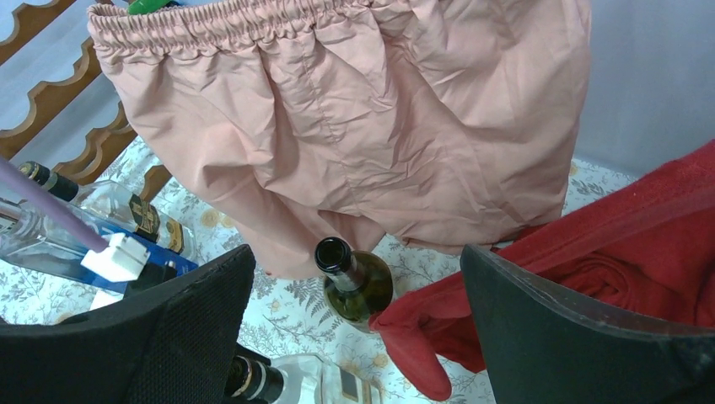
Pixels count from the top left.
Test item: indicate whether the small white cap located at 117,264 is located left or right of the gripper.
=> left
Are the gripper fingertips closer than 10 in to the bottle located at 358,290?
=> yes
